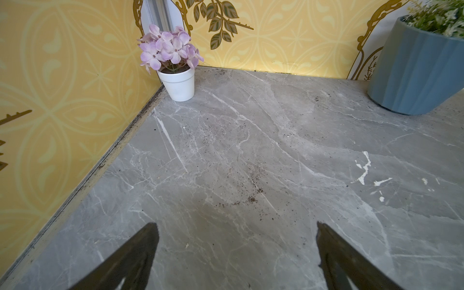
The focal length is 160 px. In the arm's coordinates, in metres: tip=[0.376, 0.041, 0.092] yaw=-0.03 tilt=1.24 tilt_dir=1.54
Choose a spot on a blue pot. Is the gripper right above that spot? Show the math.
Blue pot: at (413, 75)
Spot straight below the gripper: (233, 262)
Gap right in the picture ≈ 0.284 m
Gap up in the picture ≈ 0.212 m
Picture right, in the arm's axes = (cos(yaw), sin(yaw)) = (cos(-0.03), sin(-0.03)) = (1.000, -0.030)
Picture up, in the arm's axes = (-sin(yaw), cos(yaw)) = (0.030, 1.000)
Move = gap right × picture right + gap up × picture up = 0.284 × (1.000, -0.030) + 0.212 × (0.030, 1.000) = (0.290, 0.203) m
New position = tip + move = (0.376, 0.041) + (0.290, 0.203) = (0.666, 0.244) m
Distance to move = √(0.290² + 0.203²) = 0.354 m
Lined up (within 0.02 m)? 0.354 ≥ 0.02, so no
